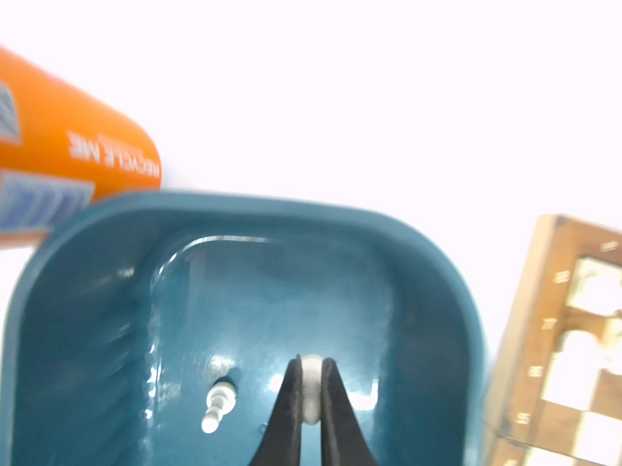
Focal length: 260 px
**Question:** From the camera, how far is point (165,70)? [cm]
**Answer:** 14.9 cm

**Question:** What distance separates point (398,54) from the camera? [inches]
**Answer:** 5.9 in

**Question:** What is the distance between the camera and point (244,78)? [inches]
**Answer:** 5.9 in

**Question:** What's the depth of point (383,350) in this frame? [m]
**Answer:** 0.153 m

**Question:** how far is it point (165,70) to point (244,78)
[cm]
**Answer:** 4.5 cm

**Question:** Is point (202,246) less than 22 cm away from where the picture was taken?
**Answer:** yes

